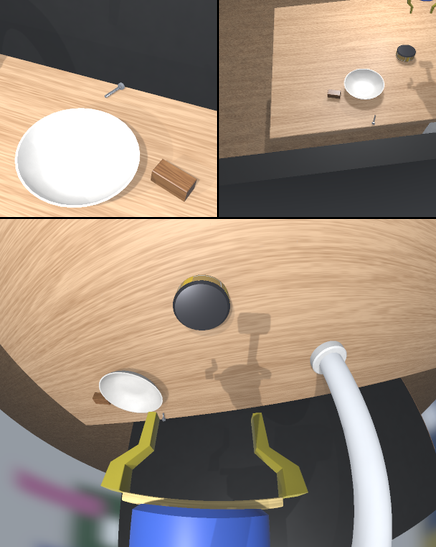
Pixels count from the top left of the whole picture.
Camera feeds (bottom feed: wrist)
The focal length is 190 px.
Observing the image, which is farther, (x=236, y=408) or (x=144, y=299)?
(x=236, y=408)

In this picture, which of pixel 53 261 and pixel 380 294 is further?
pixel 380 294

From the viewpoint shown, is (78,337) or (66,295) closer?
(66,295)

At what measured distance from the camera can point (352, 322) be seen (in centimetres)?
30.3

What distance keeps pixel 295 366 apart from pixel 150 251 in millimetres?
368

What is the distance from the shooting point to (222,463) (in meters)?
0.764

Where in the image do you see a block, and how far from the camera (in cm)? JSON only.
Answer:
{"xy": [99, 399], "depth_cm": 45.1}

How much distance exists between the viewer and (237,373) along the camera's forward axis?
420 millimetres

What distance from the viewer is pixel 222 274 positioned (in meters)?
0.246

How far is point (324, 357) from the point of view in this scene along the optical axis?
35.2 centimetres

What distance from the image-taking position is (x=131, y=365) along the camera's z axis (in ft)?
1.280

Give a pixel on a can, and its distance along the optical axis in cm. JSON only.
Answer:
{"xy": [201, 302], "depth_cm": 24.9}

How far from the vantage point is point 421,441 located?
1.659ft

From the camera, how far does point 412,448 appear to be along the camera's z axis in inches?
20.23

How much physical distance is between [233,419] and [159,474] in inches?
17.53

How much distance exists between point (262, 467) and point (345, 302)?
67.1cm

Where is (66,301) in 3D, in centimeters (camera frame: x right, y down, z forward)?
(-28.4, -15.2, 24.7)

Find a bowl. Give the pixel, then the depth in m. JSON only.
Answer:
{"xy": [131, 392], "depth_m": 0.458}

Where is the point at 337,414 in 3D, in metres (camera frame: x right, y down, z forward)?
(0.568, 0.149, 0.763)

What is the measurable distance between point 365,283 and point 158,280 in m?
0.362
